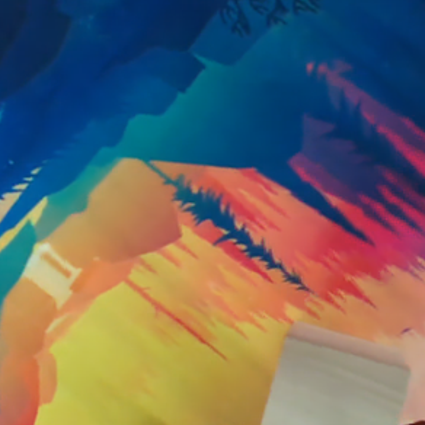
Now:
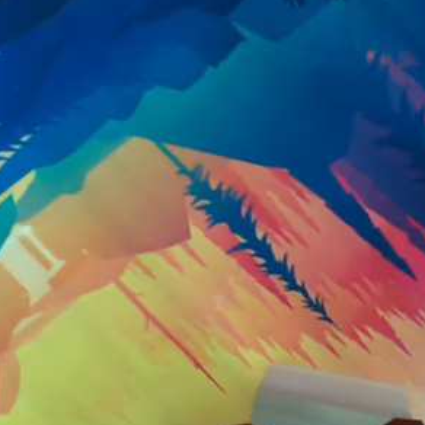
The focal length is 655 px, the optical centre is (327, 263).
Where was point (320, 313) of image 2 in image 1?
[298, 284]
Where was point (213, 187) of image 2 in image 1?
[194, 191]
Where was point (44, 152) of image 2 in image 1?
[52, 180]
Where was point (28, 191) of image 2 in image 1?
[43, 215]
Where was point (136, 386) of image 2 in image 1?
[153, 365]
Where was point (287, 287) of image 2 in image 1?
[267, 266]
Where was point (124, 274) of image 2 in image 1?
[131, 273]
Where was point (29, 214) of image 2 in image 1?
[46, 234]
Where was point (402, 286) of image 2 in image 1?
[363, 252]
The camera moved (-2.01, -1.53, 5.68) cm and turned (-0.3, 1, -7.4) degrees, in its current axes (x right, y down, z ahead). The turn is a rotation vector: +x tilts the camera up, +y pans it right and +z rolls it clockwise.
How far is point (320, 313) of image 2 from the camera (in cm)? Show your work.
In image 1: (298, 284)
Lens distortion: small
Corrected for the turn = (298, 284) rotated by (0.3, -1, 7.4) degrees = (284, 276)
Parallax in y = 276 − 313 = -37 px
Pixels from centre = 276 − 263 = 13 px
Depth = (focal length × move down − pixels from centre × move ahead) ÷ parallax = (655 × (-1.53) − 13 × 5.68) ÷ (-37) = (-1002.15 − 73.84) ÷ (-37) = -1075.99 ÷ (-37) = 29.1 cm
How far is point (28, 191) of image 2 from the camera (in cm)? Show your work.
In image 1: (43, 215)
Lens distortion: small
Corrected for the turn = (43, 215) rotated by (0.3, -1, 7.4) degrees = (38, 174)
Parallax in y = 174 − 191 = -17 px
Pixels from centre = 174 − 263 = -89 px
Depth = (focal length × move down − pixels from centre × move ahead) ÷ parallax = (655 × (-1.53) − (-89) × 5.68) ÷ (-17) = (-1002.15 − (-505.52)) ÷ (-17) = -496.63 ÷ (-17) = 29.2 cm
